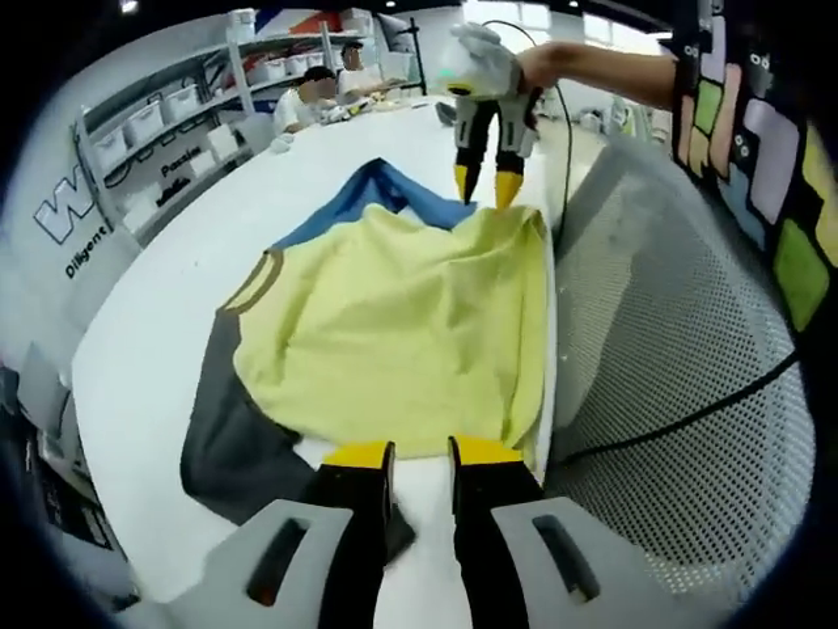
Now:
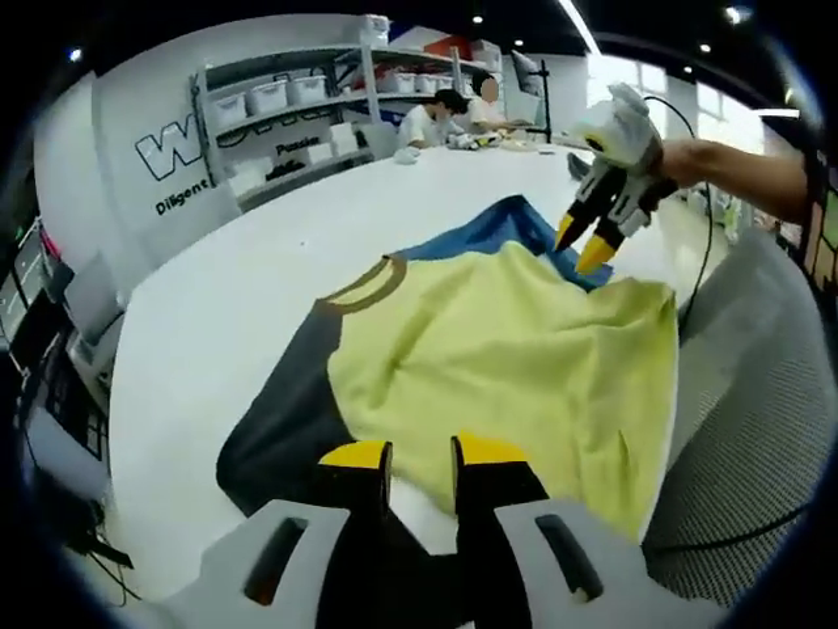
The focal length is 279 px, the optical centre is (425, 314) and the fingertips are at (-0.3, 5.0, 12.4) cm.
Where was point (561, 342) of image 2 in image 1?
[415, 285]
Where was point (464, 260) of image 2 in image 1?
[331, 233]
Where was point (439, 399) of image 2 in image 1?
[325, 362]
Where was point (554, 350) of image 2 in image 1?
[410, 293]
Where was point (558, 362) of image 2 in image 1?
[418, 302]
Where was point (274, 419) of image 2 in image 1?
[208, 424]
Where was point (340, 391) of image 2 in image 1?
[247, 379]
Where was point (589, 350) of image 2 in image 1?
[442, 285]
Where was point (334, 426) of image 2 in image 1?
[248, 410]
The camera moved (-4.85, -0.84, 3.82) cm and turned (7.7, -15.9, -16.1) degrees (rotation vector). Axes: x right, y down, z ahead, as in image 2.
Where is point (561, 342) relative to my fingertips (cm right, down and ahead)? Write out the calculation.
Same point in image 1: (415, 285)
Lens distortion: too large to triangulate
Depth ~ 20.8 cm
Right of the camera ~ 11.1 cm
Down from the camera ~ 2.3 cm
Offset = (right, down, depth) - fingertips = (11.1, 2.3, 20.8) - (-0.3, 5.0, 12.4) = (11.4, -2.7, 8.4) cm
Between the fingers? no
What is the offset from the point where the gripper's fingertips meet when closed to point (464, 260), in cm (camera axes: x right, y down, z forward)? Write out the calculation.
Same point in image 1: (331, 233)
Lens distortion: too large to triangulate
Depth ~ 35.6 cm
Right of the camera ~ 5.1 cm
Down from the camera ~ -7.1 cm
Offset = (right, down, depth) - fingertips = (5.1, -7.1, 35.6) - (-0.3, 5.0, 12.4) = (5.4, -12.1, 23.2) cm
Between the fingers? no
